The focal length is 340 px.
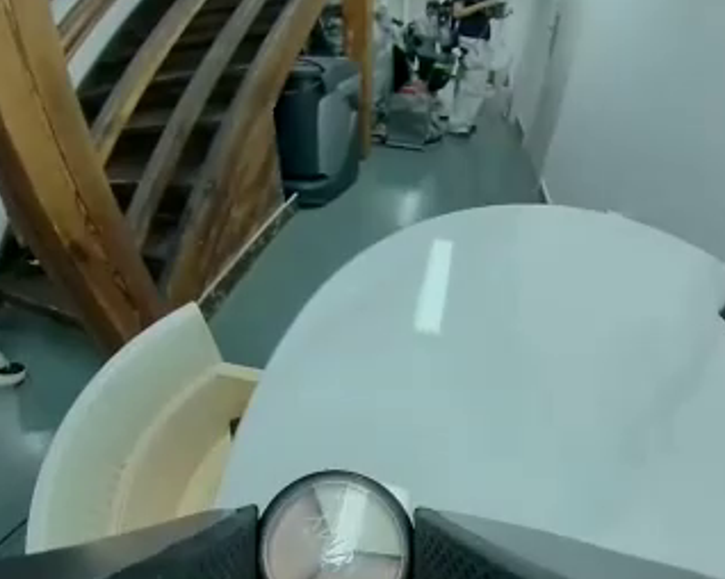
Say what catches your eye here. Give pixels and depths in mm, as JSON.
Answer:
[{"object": "compact", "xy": [338, 550], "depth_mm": 91}]

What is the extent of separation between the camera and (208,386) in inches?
12.54

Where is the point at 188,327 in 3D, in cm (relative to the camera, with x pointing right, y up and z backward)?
(-15.8, -3.1, -28.8)

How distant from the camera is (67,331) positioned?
116.7 centimetres

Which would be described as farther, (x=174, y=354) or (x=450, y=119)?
(x=450, y=119)

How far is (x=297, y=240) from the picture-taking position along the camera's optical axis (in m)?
1.676

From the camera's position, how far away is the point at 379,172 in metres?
2.346

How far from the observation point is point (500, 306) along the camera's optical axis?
0.206 metres

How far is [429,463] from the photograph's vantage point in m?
0.131

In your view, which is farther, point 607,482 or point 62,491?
point 62,491

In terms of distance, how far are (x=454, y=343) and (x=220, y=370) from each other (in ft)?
0.811

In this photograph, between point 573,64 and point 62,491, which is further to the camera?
point 573,64

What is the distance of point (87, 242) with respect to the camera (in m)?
0.560

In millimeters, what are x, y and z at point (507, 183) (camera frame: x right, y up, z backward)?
(1015, 762, -2351)

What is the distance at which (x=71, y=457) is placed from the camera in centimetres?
18.5

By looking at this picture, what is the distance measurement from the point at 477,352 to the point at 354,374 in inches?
2.67

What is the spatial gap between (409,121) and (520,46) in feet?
7.539

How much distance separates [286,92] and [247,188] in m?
0.534
